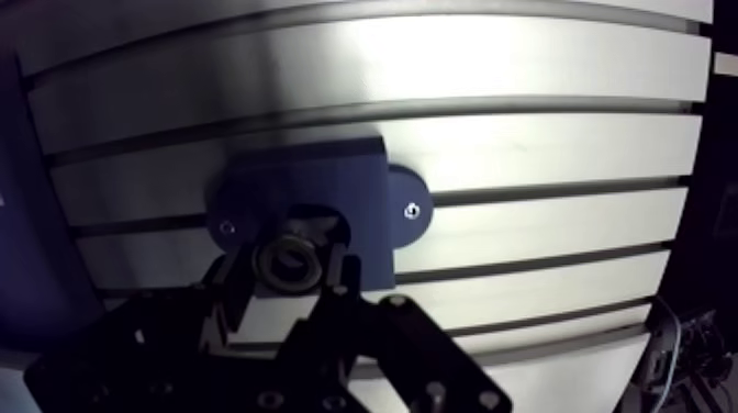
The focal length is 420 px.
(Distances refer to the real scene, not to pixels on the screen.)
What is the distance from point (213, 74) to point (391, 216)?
110 millimetres

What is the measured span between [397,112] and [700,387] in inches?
83.74

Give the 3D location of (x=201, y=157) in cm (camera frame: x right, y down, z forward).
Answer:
(-8.4, -3.1, 20.5)

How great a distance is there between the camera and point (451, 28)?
0.178 metres

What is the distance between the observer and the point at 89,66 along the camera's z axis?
0.181 m

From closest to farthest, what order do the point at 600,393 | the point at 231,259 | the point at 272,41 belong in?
the point at 231,259 < the point at 272,41 < the point at 600,393

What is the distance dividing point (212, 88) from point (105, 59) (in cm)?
6.7

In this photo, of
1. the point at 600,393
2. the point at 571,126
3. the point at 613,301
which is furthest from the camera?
the point at 600,393

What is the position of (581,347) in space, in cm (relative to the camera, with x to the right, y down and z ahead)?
(16.2, 9.7, 27.4)

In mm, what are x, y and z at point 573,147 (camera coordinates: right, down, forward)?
(114, -38, 207)

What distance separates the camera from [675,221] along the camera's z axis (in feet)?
0.758

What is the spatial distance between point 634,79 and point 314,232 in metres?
0.188

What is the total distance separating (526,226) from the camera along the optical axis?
0.231 metres

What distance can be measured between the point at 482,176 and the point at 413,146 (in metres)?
0.041

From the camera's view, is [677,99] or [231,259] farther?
[677,99]

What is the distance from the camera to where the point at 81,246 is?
23.0 centimetres

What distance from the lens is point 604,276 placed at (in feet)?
0.825

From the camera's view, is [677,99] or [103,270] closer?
[677,99]

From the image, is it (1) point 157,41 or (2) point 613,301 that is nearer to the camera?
(1) point 157,41

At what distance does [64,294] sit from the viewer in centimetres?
24.1

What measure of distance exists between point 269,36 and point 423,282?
161 mm

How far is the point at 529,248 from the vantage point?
23.8 cm

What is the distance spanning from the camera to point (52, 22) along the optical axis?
0.531 feet
